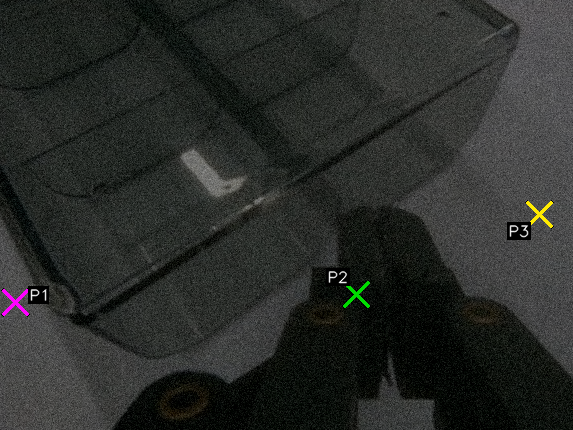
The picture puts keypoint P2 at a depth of seventy-seven millimetres.
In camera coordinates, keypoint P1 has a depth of one hundred sixty-eight millimetres.
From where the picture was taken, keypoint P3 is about one hundred sixty-five millimetres away.
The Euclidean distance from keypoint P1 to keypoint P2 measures one hundred forty-three millimetres.
